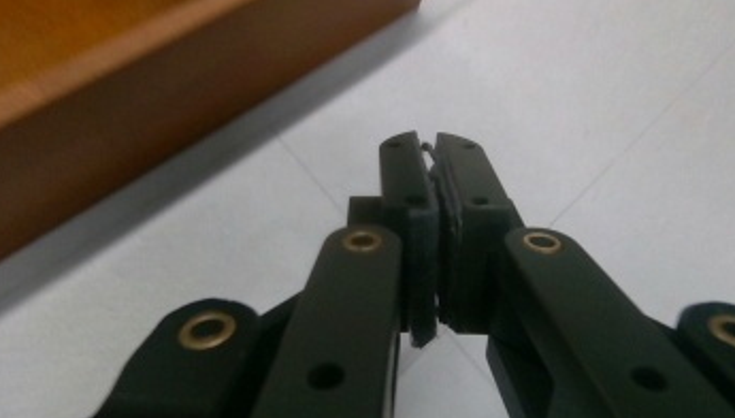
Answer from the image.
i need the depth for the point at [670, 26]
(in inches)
8.2 in.
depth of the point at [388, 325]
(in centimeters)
6.2 cm.
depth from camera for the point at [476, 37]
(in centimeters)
19.1 cm.
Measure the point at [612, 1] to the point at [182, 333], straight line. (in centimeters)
23.1 cm.
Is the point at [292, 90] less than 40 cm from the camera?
Yes.
